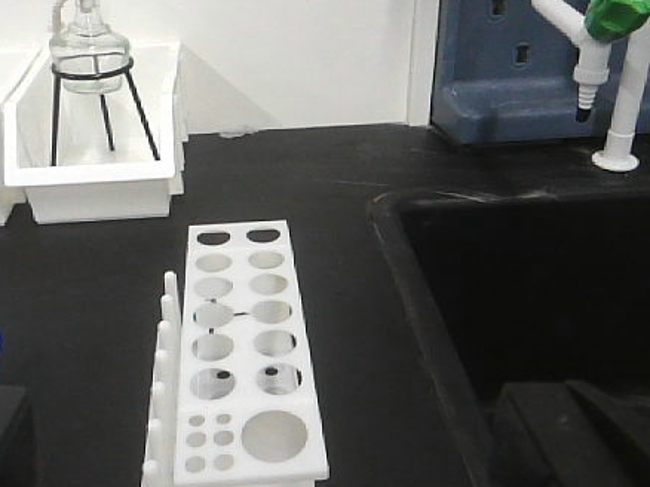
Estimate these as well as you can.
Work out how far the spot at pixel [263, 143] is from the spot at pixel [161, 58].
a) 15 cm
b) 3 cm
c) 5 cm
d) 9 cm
a) 15 cm
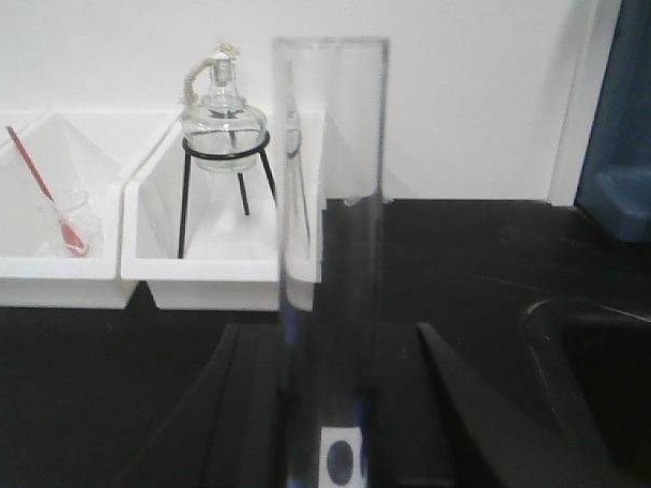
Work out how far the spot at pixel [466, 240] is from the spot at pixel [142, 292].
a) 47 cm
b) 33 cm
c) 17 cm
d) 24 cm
b) 33 cm
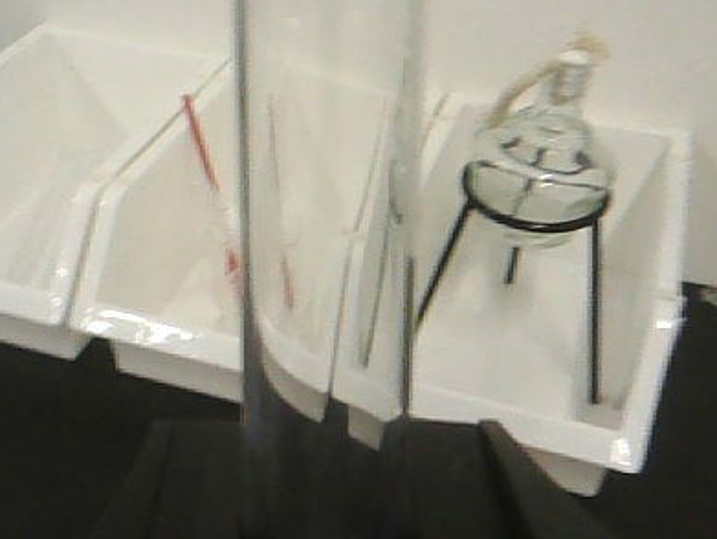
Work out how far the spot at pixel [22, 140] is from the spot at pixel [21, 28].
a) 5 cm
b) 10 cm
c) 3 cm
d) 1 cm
b) 10 cm
